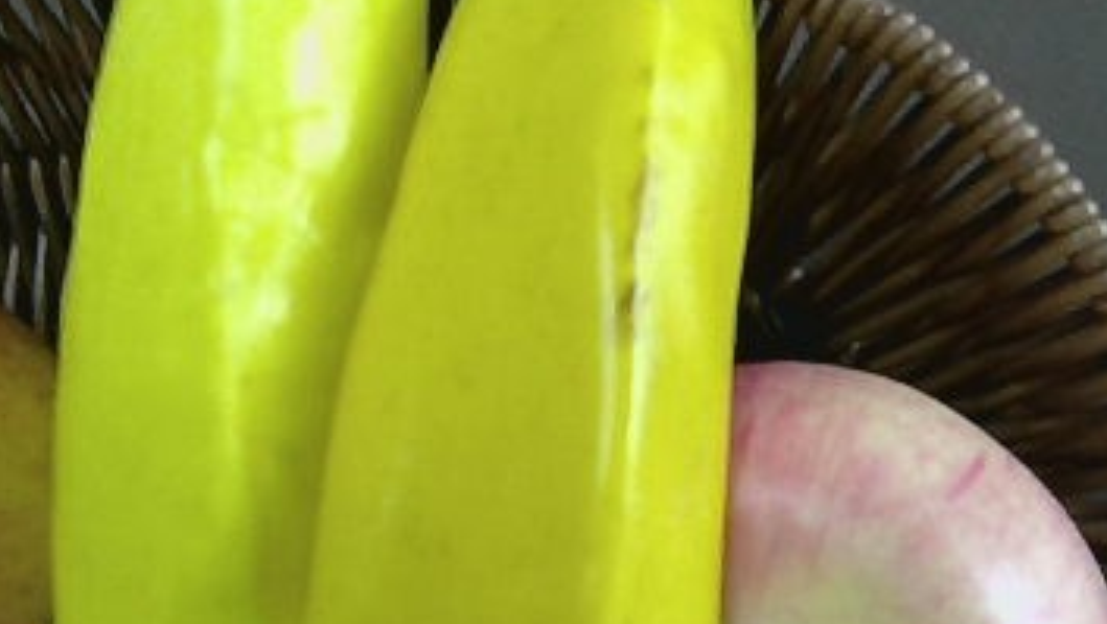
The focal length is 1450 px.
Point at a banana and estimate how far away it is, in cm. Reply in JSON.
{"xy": [515, 581], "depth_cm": 13.9}
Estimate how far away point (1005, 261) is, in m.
0.208
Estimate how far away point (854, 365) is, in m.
0.234
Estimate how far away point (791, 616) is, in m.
0.164
